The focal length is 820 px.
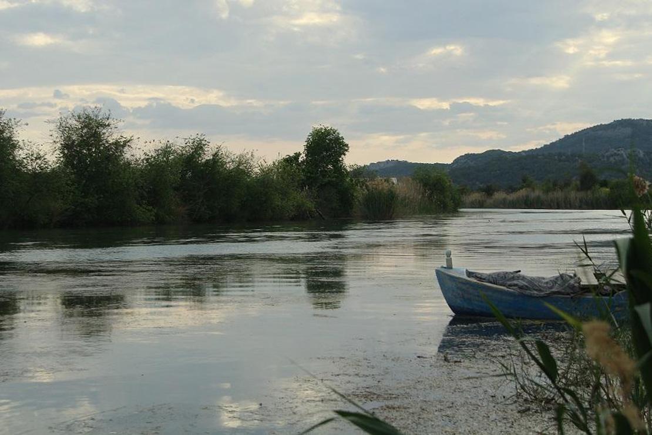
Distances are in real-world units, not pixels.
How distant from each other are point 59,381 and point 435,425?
3935 millimetres

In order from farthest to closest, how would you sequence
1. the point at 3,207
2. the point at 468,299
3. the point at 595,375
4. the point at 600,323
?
the point at 3,207
the point at 468,299
the point at 595,375
the point at 600,323

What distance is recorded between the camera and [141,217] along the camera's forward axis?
55.2 m

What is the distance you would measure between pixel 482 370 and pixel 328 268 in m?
13.6

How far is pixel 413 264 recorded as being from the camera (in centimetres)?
2300

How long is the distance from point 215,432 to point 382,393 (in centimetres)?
197

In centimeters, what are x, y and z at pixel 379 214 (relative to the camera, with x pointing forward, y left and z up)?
(7444, -487, 29)

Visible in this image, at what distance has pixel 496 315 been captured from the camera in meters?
2.69

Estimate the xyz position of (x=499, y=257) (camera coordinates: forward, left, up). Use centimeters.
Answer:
(2502, -528, -121)

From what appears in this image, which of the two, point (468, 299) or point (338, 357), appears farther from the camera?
point (468, 299)

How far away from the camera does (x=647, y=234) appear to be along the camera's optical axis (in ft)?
5.86

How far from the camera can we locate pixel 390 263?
23781 millimetres

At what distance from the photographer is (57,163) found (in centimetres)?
5384

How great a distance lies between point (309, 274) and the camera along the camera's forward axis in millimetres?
20594

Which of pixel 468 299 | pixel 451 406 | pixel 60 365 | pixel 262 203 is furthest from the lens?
pixel 262 203

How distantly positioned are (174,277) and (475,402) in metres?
13.4

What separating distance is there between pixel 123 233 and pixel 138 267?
919 inches

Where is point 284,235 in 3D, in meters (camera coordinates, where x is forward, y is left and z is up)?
(42.19, 2.16, -0.92)

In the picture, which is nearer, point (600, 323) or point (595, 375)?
point (600, 323)

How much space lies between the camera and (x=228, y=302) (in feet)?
48.9

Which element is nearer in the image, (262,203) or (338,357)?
(338,357)

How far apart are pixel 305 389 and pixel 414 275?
1209 cm

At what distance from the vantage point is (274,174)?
226ft
